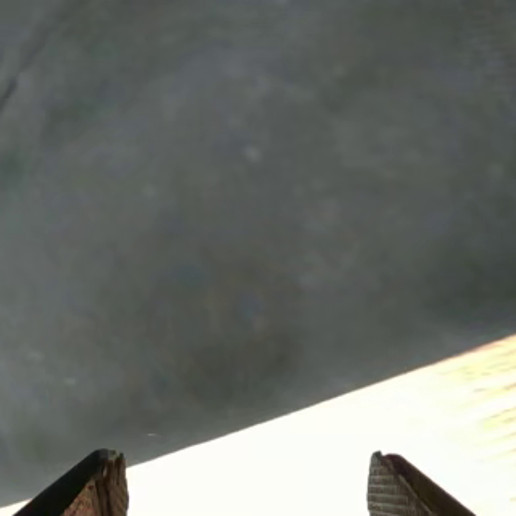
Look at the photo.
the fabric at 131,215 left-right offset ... left by 4.0 cm
